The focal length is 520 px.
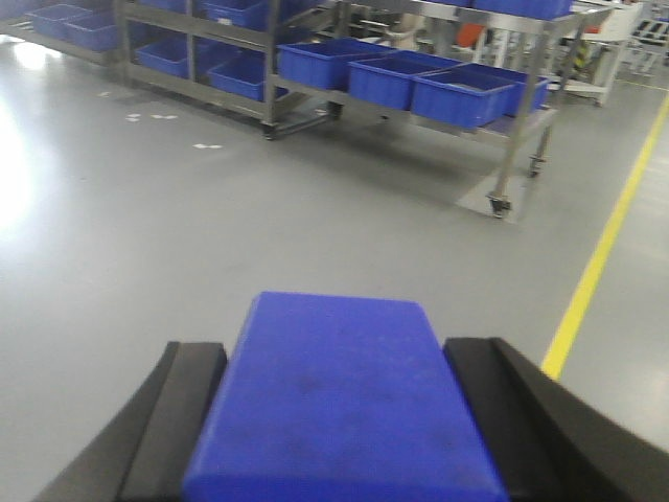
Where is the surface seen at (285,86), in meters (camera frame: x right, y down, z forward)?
(-0.269, -0.801, 2.814)

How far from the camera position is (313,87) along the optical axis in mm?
2698

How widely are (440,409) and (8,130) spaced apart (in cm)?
332.3

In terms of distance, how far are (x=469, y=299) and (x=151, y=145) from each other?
1920 millimetres

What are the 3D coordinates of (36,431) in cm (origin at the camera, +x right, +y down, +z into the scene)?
(-70.7, 46.8, 122.8)

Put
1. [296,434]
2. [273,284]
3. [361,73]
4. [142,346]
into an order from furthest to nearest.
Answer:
1. [361,73]
2. [273,284]
3. [142,346]
4. [296,434]

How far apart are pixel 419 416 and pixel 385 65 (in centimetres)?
279.2

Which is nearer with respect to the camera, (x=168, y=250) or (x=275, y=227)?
(x=168, y=250)

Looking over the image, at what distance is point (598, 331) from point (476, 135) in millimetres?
995

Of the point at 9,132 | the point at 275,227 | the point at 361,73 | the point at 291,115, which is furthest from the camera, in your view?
the point at 291,115

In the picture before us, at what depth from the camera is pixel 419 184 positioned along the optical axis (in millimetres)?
2690

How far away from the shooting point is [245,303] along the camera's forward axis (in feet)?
5.61

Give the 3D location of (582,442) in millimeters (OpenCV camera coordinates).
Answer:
(37, 31, 77)

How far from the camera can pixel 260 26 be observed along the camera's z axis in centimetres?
308.0

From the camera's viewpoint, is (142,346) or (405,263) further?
(405,263)

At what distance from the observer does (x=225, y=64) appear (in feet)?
10.89

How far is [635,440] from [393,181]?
104.50 inches

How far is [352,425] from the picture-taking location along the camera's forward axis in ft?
0.27

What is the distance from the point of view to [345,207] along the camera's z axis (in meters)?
2.38

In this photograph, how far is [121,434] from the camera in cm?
8.4

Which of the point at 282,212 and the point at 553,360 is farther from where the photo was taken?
the point at 282,212

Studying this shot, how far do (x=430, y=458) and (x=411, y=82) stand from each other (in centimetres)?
243.5

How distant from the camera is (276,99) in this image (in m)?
3.02
